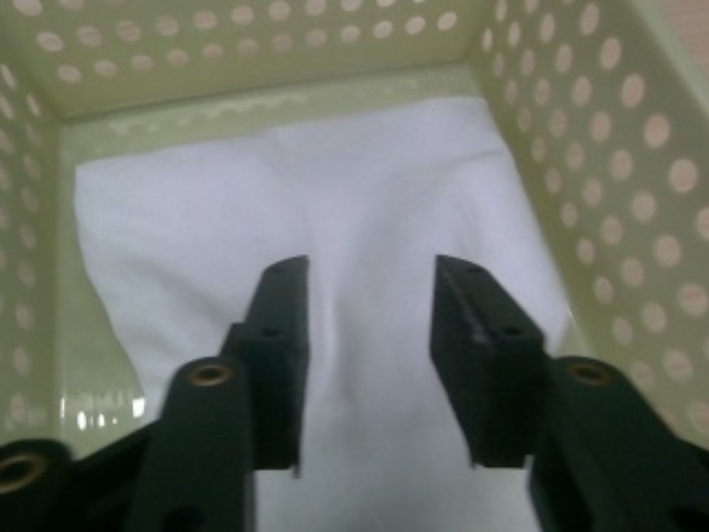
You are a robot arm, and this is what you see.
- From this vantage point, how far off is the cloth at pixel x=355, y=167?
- 0.187 metres
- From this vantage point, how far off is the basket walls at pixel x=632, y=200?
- 0.151 metres
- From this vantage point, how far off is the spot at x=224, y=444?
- 0.057 metres
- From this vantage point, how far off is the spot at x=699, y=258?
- 0.133 metres
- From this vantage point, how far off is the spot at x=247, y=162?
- 0.178 metres
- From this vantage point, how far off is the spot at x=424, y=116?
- 0.197 metres
